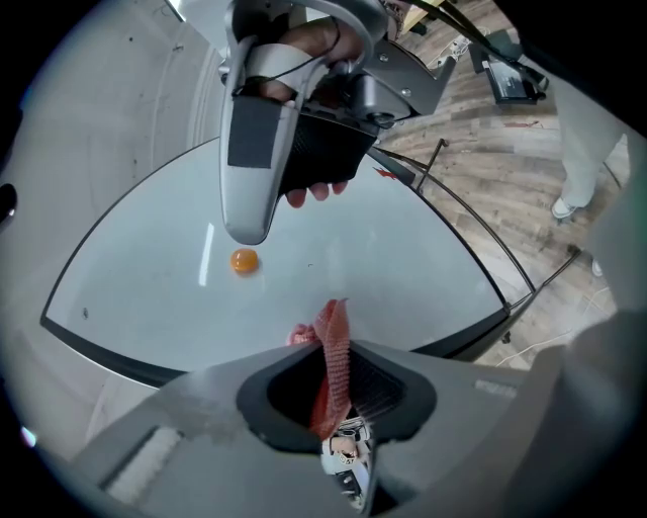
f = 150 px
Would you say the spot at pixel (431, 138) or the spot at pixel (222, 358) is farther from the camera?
spot at pixel (431, 138)
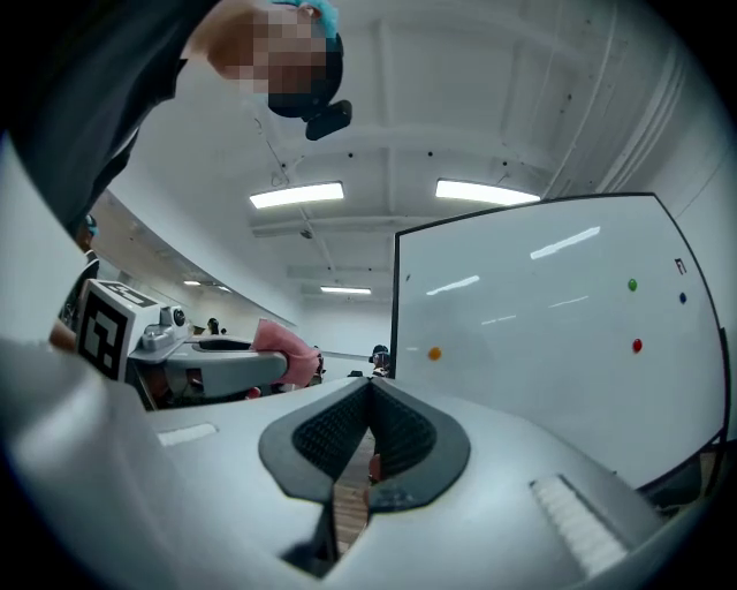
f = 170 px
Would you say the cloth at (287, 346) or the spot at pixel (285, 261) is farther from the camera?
spot at pixel (285, 261)
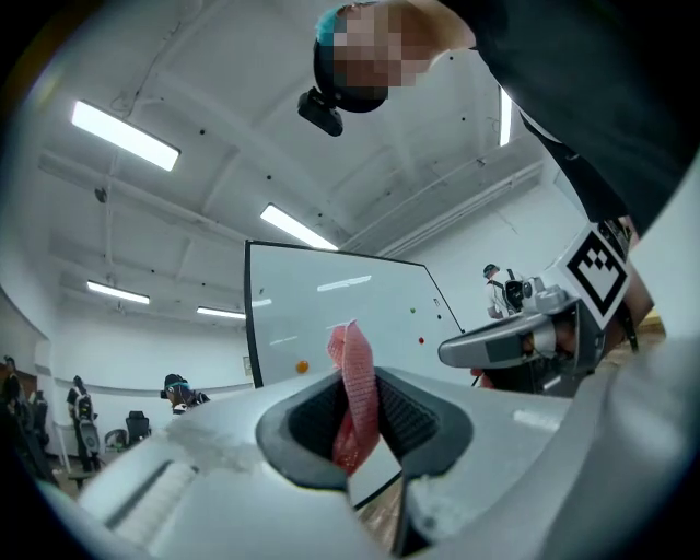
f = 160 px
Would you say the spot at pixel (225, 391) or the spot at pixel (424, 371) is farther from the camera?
spot at pixel (225, 391)
